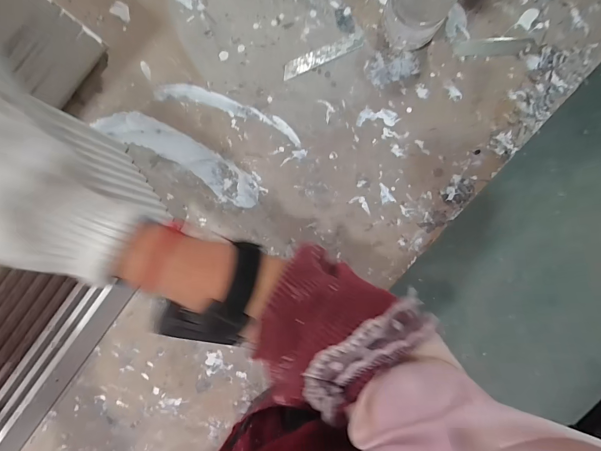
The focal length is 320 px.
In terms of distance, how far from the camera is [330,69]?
36.0 centimetres

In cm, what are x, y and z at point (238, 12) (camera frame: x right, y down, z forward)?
(-7.1, -24.1, 35.7)

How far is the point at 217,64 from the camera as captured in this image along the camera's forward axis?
0.36 meters

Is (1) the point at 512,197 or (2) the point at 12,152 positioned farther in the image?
(1) the point at 512,197

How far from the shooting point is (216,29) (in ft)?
1.17

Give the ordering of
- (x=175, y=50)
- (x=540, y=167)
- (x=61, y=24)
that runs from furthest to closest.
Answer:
(x=540, y=167)
(x=175, y=50)
(x=61, y=24)

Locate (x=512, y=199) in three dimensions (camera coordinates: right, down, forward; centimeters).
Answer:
(86.1, -10.5, 128.8)

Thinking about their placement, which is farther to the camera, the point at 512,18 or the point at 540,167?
the point at 540,167

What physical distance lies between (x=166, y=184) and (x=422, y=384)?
32.1cm

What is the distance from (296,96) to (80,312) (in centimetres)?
32.8

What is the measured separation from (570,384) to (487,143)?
129.6 cm

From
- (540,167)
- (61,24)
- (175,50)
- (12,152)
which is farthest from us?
(540,167)

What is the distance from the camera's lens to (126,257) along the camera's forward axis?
0.18 meters

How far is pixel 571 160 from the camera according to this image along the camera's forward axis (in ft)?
4.00

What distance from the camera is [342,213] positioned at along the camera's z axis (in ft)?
1.20

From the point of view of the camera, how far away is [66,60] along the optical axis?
0.32 m

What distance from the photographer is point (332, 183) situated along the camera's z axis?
364 millimetres

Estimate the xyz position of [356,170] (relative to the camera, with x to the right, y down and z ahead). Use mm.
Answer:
(65, -64, 364)

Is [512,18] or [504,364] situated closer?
[512,18]

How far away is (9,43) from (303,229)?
1.015 ft

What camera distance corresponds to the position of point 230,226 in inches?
14.44

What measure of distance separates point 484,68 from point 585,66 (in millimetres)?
119

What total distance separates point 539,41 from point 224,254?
42.7 cm
